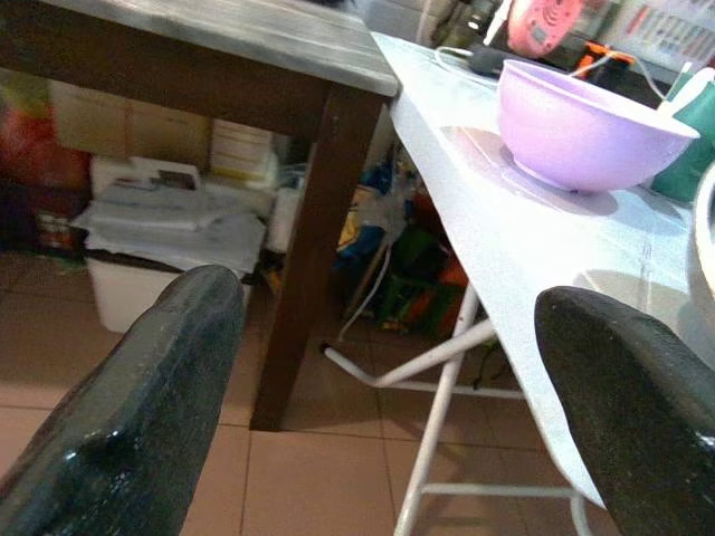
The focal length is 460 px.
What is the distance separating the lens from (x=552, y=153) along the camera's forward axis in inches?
12.38

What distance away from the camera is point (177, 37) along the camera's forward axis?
43.1 centimetres

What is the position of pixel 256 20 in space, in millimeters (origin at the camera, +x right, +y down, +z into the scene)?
(-125, -281, 518)

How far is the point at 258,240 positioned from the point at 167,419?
940 millimetres

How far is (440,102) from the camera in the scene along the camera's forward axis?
465mm

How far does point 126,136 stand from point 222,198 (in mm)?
236

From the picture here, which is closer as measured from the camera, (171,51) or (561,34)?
(171,51)

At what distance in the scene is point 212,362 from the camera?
80 millimetres

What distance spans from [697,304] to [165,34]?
46.8 centimetres

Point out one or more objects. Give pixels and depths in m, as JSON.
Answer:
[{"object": "lilac bowl", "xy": [588, 124], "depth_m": 0.284}]

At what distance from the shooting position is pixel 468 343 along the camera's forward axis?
648 millimetres

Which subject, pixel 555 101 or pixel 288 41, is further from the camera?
pixel 288 41

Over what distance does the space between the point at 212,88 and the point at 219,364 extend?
47.7 cm

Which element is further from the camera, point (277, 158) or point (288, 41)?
point (277, 158)

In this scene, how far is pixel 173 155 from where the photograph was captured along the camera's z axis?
40.10 inches

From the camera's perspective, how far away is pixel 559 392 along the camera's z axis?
0.302ft

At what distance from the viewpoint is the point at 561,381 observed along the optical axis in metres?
0.091

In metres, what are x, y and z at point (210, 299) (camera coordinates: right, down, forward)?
(-0.028, 0.006, 0.083)
